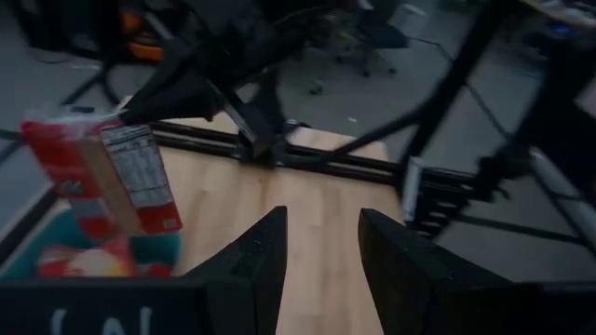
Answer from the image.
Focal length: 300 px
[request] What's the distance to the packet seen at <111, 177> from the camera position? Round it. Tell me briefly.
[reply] 0.3 metres or so.
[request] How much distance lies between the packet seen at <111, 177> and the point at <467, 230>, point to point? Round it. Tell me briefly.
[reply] roughly 2.2 metres
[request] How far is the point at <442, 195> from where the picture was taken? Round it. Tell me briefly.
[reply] 0.8 metres, roughly.
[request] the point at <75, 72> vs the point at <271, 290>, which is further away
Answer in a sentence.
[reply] The point at <75, 72> sits farther back.
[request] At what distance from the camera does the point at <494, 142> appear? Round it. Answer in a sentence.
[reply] Its depth is about 3.0 metres.
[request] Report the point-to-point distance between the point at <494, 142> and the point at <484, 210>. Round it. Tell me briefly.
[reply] Close to 1.1 metres.
